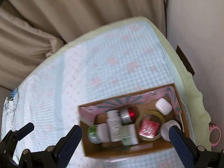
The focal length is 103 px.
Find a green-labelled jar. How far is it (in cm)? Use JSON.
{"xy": [94, 133], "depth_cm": 30.7}
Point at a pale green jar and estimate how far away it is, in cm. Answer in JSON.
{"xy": [128, 134], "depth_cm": 29.1}
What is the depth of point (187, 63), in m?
0.567
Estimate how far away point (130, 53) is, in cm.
44.2
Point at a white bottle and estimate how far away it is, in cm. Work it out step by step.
Position in the image: (114, 125)
Edges: (111, 110), (118, 141)
Span in the image = √((118 − 111)² + (141 − 110)²) = 32 px
Physical span ≈ 10.6 cm
Depth = focal length × physical span / span in the image = 103 × 10.6 / 32 = 34.1 cm
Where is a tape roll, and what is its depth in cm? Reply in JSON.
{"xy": [150, 113], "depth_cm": 33.5}
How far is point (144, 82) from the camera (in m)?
0.388
